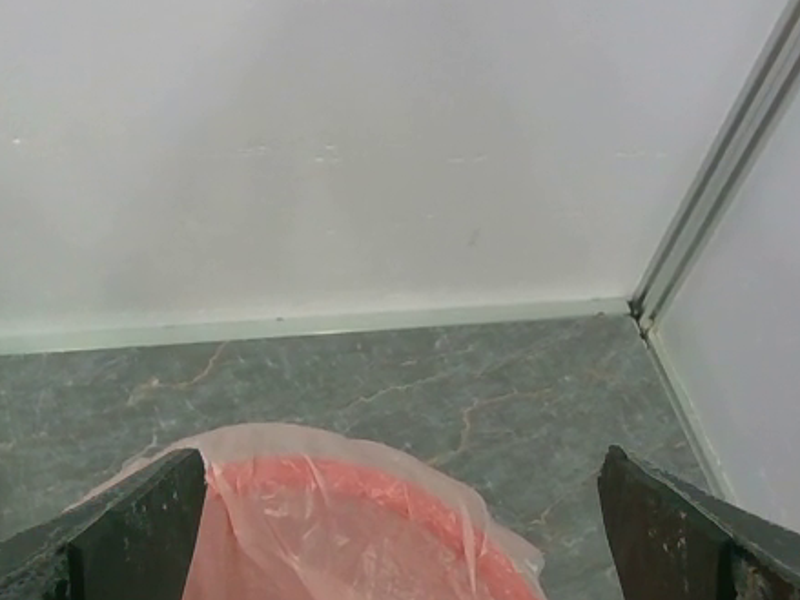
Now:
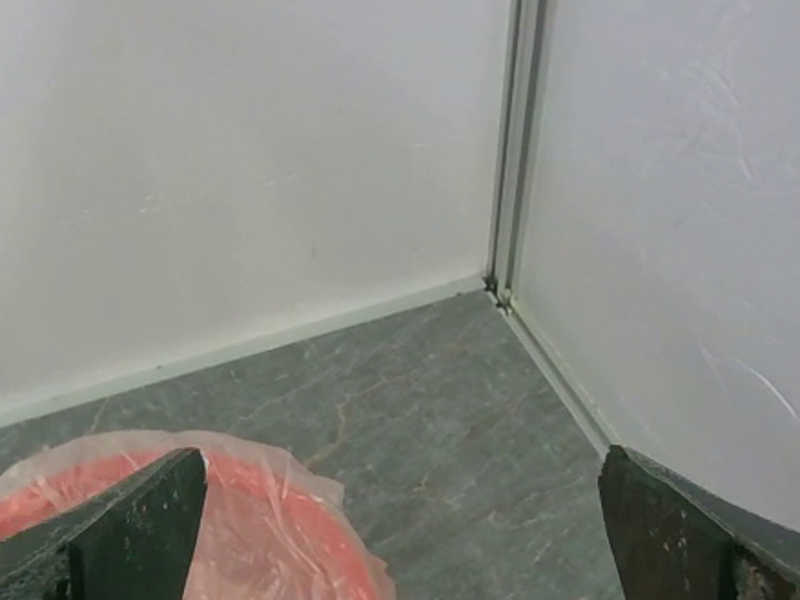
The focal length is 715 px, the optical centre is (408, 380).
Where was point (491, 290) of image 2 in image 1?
[634, 317]
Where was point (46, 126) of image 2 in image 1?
[252, 50]
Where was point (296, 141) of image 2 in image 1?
[499, 123]
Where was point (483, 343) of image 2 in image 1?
[623, 377]
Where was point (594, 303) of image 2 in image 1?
[763, 369]
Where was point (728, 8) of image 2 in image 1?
out of view
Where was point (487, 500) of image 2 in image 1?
[607, 552]
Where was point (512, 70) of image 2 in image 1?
[749, 99]
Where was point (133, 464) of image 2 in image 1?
[315, 473]
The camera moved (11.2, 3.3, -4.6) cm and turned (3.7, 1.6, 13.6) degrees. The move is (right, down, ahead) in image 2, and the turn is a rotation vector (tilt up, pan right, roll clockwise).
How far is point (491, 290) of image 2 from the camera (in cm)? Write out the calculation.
In image 1: (634, 317)
Lens distortion: small
With the camera's turn undone = (634, 317) rotated by (-3.7, -1.6, -13.6) degrees = (596, 315)
Disparity in x = 596 - 491 = 105 px
Pixels from centre = 596 - 408 = 188 px
Depth = (focal length × move right - pixels from centre × move ahead) / disparity = (715 × 11.2 - 188 × (-4.6)) / 105 = (8008 - (-864.8)) / 105 = 8872.8 / 105 = 84.5 cm
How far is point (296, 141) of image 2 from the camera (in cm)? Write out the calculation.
In image 1: (499, 123)
Lens distortion: small
With the camera's turn undone = (499, 123) rotated by (-3.7, -1.6, -13.6) degrees = (421, 163)
Disparity in x = 421 - 296 = 125 px
Pixels from centre = 421 - 408 = 13 px
Depth = (focal length × move right - pixels from centre × move ahead) / disparity = (715 × 11.2 - 13 × (-4.6)) / 125 = (8008 - (-59.8)) / 125 = 8067.8 / 125 = 64.5 cm
